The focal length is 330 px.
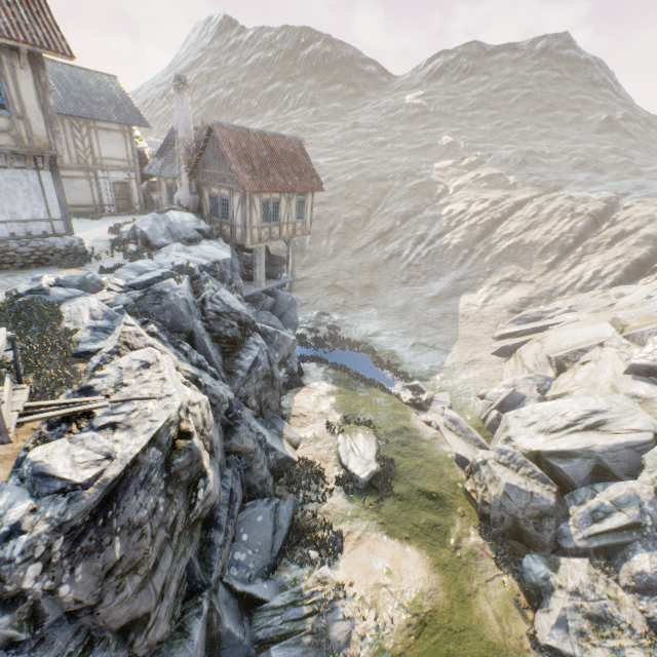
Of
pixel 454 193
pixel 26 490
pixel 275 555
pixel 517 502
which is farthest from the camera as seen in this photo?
pixel 454 193

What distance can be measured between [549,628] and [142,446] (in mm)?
13349

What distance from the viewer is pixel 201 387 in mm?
8828

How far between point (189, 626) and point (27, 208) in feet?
47.7

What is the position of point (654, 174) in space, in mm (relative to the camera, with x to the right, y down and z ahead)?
(53175, -25206, 53594)

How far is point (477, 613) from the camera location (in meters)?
10.6

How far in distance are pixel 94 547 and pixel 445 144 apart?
3046 inches

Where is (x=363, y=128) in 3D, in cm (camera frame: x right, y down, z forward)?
(823, -4642, 7638)

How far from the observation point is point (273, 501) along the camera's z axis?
11633 millimetres

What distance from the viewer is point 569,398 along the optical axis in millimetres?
17562

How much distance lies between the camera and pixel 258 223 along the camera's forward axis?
62.6 feet

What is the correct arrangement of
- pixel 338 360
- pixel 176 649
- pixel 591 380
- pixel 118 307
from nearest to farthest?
1. pixel 176 649
2. pixel 118 307
3. pixel 591 380
4. pixel 338 360

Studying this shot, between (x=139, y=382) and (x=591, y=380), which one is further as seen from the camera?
(x=591, y=380)

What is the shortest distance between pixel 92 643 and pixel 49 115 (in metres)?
15.1

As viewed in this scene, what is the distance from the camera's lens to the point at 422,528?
1317 cm

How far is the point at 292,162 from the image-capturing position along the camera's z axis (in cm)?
2112

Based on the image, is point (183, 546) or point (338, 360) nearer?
point (183, 546)

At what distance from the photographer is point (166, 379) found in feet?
22.3

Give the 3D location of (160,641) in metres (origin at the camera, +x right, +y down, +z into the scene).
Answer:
(-3.18, 5.92, 6.22)

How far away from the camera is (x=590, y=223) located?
37938 mm

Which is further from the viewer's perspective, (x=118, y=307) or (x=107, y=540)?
(x=118, y=307)

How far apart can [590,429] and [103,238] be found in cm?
2612

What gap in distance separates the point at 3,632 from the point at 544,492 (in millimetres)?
16242
